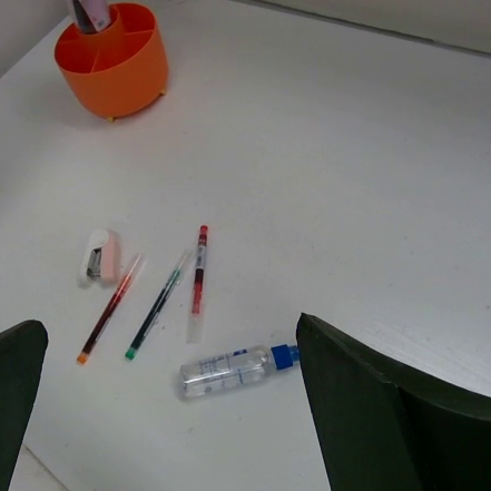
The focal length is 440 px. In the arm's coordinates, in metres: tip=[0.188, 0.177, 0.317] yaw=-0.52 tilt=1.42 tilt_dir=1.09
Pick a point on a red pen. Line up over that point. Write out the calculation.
Red pen: at (197, 303)
Where the gripper would land: (255, 455)
Gap right in the image ≈ -0.048 m
Gap up in the image ≈ 0.154 m
Image right, in the arm's axes = (cos(yaw), sin(yaw)) = (cos(-0.52), sin(-0.52)) = (0.868, -0.497)
Image up, in the arm's axes = (-sin(yaw), cos(yaw)) = (0.497, 0.868)
Move = gap right × image right + gap up × image up = -0.048 × (0.868, -0.497) + 0.154 × (0.497, 0.868) = (0.035, 0.158) m
Target = tip + move = (0.188, 0.177) + (0.035, 0.158) = (0.223, 0.335) m
Length of the move = √(0.035² + 0.158²) = 0.162 m
Already lined up (within 0.02 m)? 0.162 ≥ 0.02, so no
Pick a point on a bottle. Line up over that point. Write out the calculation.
Bottle: at (246, 366)
Where the gripper would land: (255, 455)
Gap right in the image ≈ 0.001 m
Gap up in the image ≈ 0.073 m
Image right, in the arm's axes = (cos(yaw), sin(yaw)) = (cos(-0.52), sin(-0.52)) = (0.868, -0.497)
Image up, in the arm's axes = (-sin(yaw), cos(yaw)) = (0.497, 0.868)
Move = gap right × image right + gap up × image up = 0.001 × (0.868, -0.497) + 0.073 × (0.497, 0.868) = (0.037, 0.063) m
Target = tip + move = (0.188, 0.177) + (0.037, 0.063) = (0.225, 0.240) m
Length of the move = √(0.037² + 0.063²) = 0.073 m
Already lined up (within 0.02 m)? 0.073 ≥ 0.02, so no
